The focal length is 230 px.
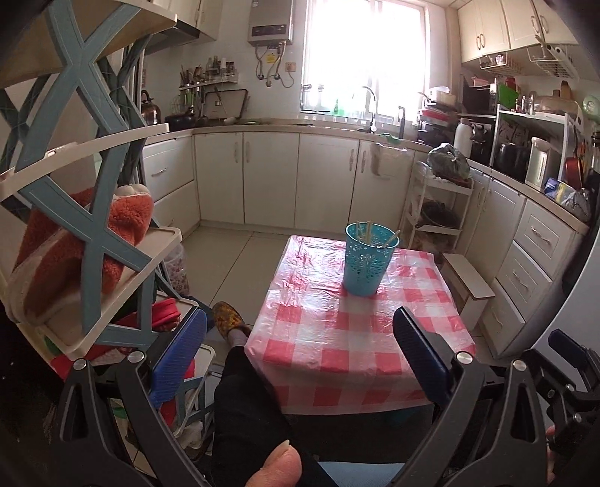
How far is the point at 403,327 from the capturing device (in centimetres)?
9.7

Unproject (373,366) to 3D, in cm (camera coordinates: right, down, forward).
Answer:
(14.7, 24.3, 38.8)

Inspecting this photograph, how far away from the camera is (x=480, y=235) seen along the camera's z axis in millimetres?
1032

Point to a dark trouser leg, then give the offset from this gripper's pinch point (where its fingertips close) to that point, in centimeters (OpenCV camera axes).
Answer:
(247, 404), offset (-9.4, 26.3, 21.3)

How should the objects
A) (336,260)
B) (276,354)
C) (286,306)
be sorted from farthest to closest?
1. (336,260)
2. (286,306)
3. (276,354)

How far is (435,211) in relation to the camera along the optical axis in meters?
1.292

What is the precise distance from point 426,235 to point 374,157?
587mm

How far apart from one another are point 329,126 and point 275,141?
577 millimetres

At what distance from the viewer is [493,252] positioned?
2.945 ft

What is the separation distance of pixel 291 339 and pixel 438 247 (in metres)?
1.249

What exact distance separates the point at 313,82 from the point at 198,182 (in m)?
1.260

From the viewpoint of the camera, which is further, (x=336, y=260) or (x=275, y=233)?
(x=275, y=233)

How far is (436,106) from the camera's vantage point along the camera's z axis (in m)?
1.297

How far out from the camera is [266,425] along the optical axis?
0.998ft

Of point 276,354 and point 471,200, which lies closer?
point 276,354

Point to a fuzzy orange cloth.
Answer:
[74, 254]

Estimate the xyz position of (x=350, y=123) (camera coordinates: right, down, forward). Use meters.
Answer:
(0.436, -1.006, 1.718)

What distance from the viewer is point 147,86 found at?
4.074ft

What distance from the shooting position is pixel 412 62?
1.362 m

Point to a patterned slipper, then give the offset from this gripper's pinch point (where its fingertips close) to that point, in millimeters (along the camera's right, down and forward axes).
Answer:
[230, 319], offset (-271, 272, 734)
